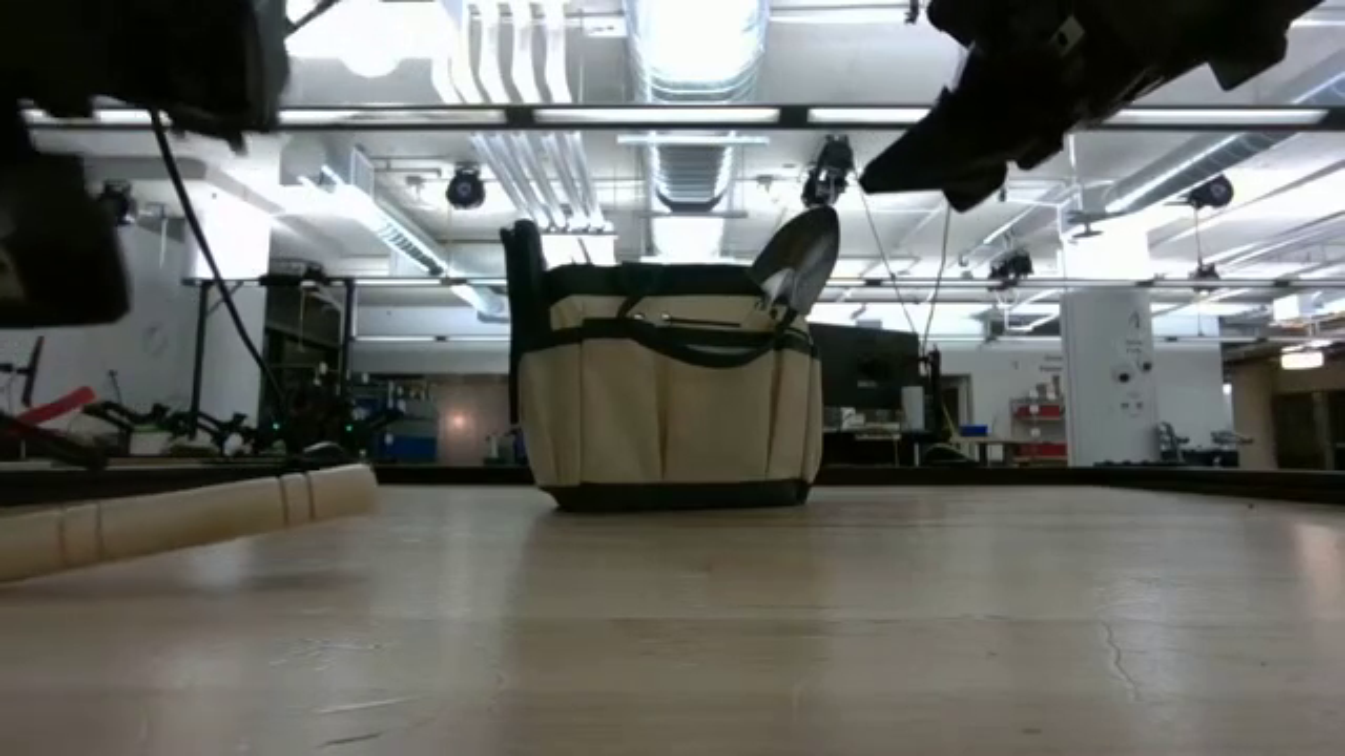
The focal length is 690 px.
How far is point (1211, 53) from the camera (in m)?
0.352
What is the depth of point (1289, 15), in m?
0.367
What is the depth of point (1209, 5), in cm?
33.5
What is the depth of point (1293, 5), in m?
0.358
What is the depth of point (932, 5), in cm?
38.3
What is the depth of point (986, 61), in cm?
32.9
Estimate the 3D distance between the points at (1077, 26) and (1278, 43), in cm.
14.8
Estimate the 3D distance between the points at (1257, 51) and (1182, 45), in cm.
4.6
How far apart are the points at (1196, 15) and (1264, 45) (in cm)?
4.3
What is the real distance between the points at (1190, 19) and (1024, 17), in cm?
8.1
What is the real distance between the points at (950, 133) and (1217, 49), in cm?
14.7
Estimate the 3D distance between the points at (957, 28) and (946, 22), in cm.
0.7
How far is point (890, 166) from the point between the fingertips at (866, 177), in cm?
1.5
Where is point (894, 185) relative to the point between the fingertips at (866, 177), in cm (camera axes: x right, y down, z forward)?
1.6, 0.3, 0.4
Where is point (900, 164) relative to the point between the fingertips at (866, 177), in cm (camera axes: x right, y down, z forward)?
1.3, -0.3, -1.3
